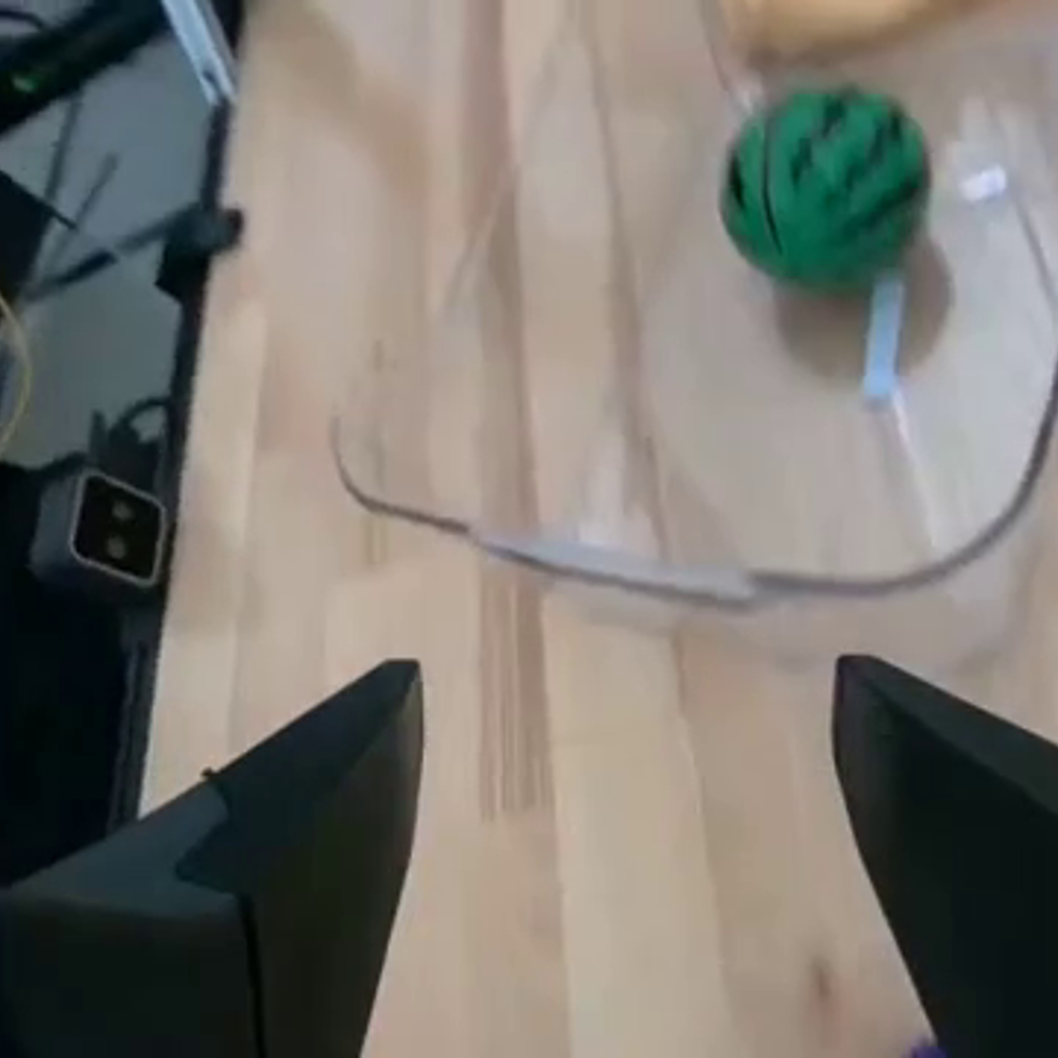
Does the width of the green ball exceed 100 millimetres?
no
